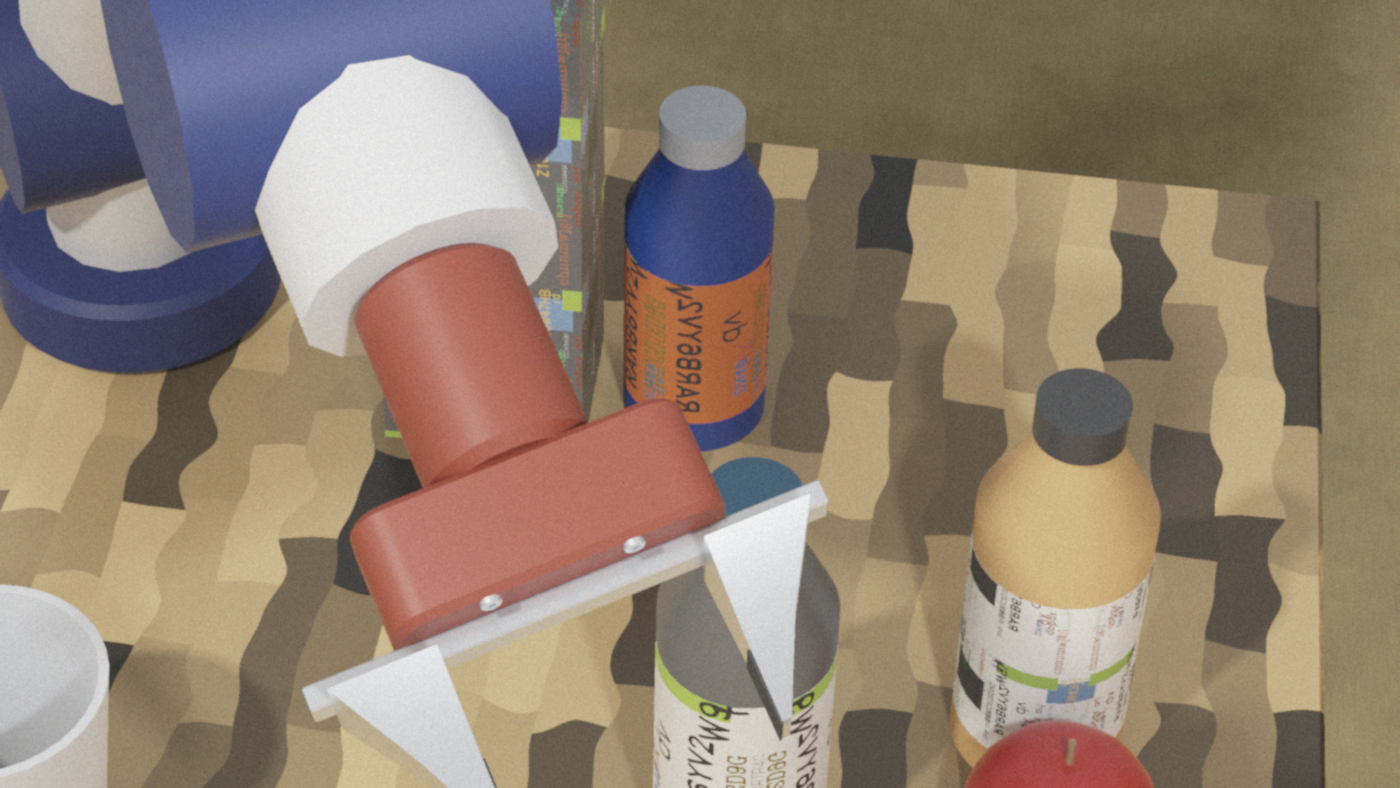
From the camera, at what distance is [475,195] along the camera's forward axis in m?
0.712

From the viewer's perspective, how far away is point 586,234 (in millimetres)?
1114

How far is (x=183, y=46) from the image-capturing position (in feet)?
2.323

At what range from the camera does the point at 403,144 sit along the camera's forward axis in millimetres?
713

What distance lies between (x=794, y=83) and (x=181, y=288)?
1.146 metres

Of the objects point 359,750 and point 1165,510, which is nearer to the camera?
point 359,750

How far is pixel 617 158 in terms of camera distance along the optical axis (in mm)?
1294

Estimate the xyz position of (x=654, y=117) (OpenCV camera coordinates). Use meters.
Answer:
(-0.032, -0.197, 2.252)

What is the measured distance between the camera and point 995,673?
103.4 centimetres

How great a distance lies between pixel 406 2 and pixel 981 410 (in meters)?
0.512

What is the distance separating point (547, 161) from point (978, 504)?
192 mm

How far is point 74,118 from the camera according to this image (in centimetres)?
112.0

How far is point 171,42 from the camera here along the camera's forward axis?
0.707 meters

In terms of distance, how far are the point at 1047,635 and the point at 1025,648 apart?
0.035 ft

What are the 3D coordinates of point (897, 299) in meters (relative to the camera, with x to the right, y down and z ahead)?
(0.077, -0.037, 1.238)

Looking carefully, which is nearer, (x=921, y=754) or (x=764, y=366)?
(x=921, y=754)

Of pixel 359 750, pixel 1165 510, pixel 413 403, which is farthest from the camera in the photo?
pixel 1165 510

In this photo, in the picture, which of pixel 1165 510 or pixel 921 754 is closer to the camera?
pixel 921 754

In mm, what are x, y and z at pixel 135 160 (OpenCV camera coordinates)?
(-203, -84, 1141)

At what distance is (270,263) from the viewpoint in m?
1.211

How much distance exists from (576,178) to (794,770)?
221 millimetres

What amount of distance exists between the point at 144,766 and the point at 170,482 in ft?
0.433

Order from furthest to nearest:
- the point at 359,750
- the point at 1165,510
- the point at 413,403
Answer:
the point at 1165,510, the point at 359,750, the point at 413,403
